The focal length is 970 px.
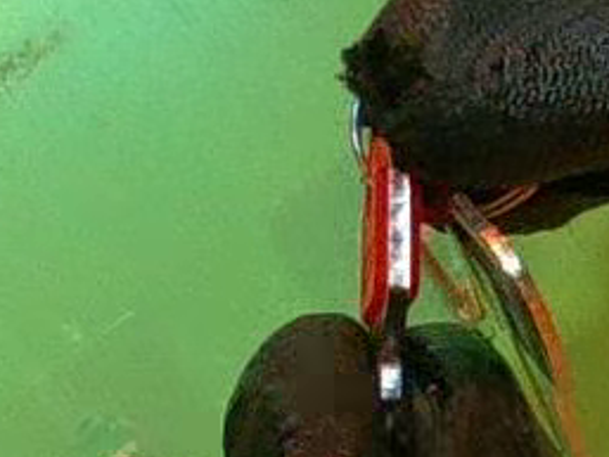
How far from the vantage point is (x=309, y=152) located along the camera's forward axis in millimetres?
215

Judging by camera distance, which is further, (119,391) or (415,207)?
(119,391)

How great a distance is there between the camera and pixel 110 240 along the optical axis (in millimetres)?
206

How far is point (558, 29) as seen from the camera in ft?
0.237

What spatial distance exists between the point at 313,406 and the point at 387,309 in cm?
1.6

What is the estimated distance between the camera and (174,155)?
21.1 cm

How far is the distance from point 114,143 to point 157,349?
45 millimetres

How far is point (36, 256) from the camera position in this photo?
0.668 ft

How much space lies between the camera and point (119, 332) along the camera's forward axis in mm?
204

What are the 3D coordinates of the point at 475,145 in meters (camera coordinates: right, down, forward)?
(0.013, -0.006, 0.074)

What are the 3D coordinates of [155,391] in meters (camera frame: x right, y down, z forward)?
(-0.032, 0.035, 0.203)

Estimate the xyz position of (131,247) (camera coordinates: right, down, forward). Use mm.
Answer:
(-37, 5, 207)

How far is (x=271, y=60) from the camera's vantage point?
0.711 ft

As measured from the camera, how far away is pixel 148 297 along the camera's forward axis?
206 millimetres

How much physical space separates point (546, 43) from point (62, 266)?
150 millimetres

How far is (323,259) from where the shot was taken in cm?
21.2

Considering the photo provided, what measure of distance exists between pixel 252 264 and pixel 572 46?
14.3 cm

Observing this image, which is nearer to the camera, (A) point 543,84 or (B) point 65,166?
(A) point 543,84

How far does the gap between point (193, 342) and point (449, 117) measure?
14.1 centimetres
